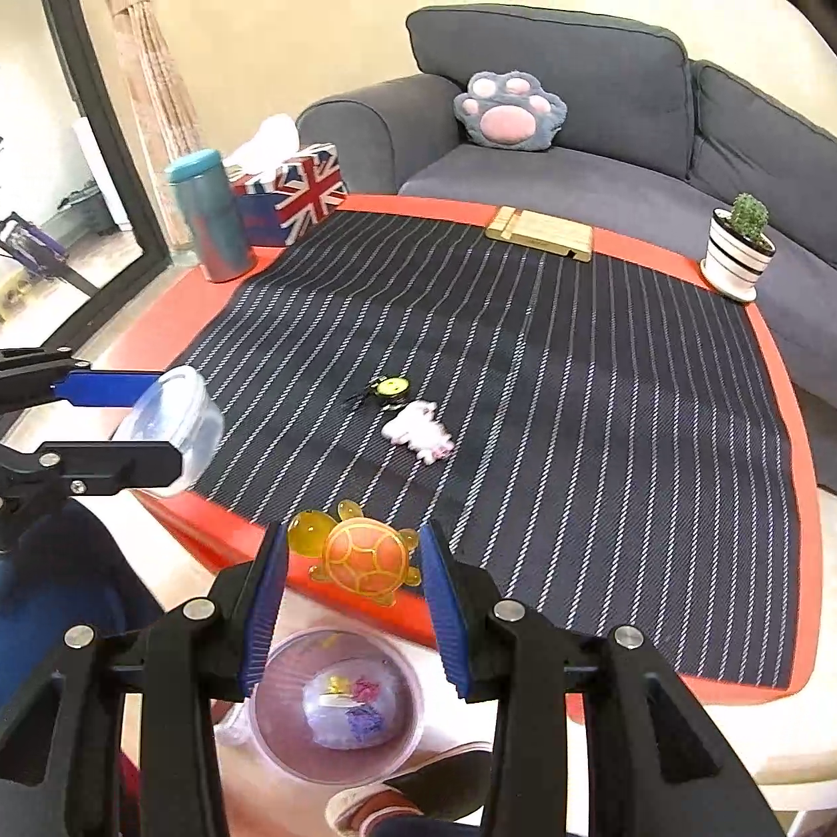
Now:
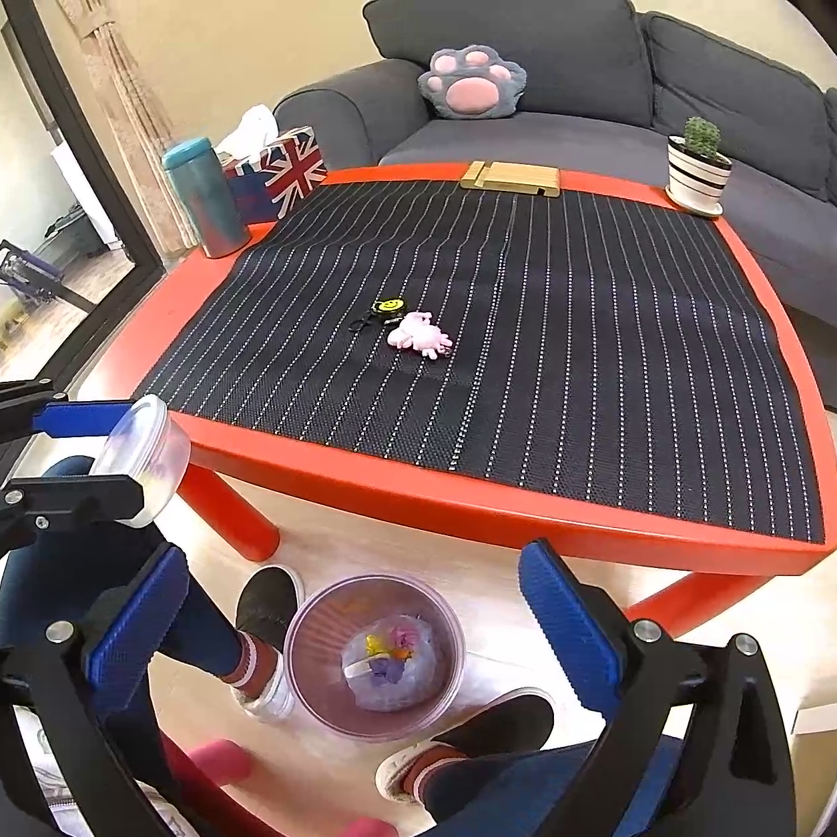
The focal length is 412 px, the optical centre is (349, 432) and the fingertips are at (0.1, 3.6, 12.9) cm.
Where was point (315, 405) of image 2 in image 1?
[298, 495]
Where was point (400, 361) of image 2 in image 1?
[393, 458]
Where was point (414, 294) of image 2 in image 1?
[420, 372]
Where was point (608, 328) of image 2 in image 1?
[621, 439]
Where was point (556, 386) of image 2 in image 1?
[556, 509]
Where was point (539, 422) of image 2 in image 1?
[531, 548]
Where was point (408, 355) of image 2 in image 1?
[403, 452]
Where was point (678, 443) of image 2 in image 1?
[668, 584]
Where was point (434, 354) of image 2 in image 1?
[431, 457]
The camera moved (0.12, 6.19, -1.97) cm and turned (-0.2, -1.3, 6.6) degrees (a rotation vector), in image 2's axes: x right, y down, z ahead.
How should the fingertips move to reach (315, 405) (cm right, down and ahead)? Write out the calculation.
In image 1: (298, 495)
Lens distortion: small
Corrected for the turn = (298, 495) rotated by (0.2, 1.3, -6.6) degrees = (315, 498)
Shift in y = 498 - 405 = 93 px
Pixels from centre = 498 - 432 = 66 px
Depth = (focal length * move down - pixels from centre * move ahead) / shift = (412 * 6.19 - 66 * (-1.97)) / 93 = (2550.28 - (-130.02)) / 93 = 2680.3 / 93 = 28.8 cm
Right of the camera = (x - centre x) * depth / focal length = (315 - 349) * 28.8 / 412 = -2.4 cm
Down from the camera = (y - centre y) * depth / focal length = (405 - 432) * 28.8 / 412 = -1.9 cm
Offset = (right, down, depth) - fingertips = (-2.4, -1.9, 28.8) - (0.1, 3.6, 12.9) = (-2.5, -5.5, 15.9) cm
Between the fingers? no
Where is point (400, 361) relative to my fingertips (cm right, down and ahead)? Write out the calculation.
In image 1: (393, 458)
Lens distortion: small
Corrected for the turn = (393, 458) rotated by (0.2, 1.3, -6.6) degrees = (405, 451)
Shift in y = 451 - 361 = 90 px
Pixels from centre = 451 - 432 = 19 px
Depth = (focal length * move down - pixels from centre * move ahead) / shift = (412 * 6.19 - 19 * (-1.97)) / 90 = (2550.28 - (-37.43)) / 90 = 2587.71 / 90 = 28.8 cm
Right of the camera = (x - centre x) * depth / focal length = (400 - 349) * 28.8 / 412 = 3.6 cm
Down from the camera = (y - centre y) * depth / focal length = (361 - 432) * 28.8 / 412 = -5.0 cm
Offset = (right, down, depth) - fingertips = (3.6, -5.0, 28.8) - (0.1, 3.6, 12.9) = (3.5, -8.6, 15.9) cm
Between the fingers? no
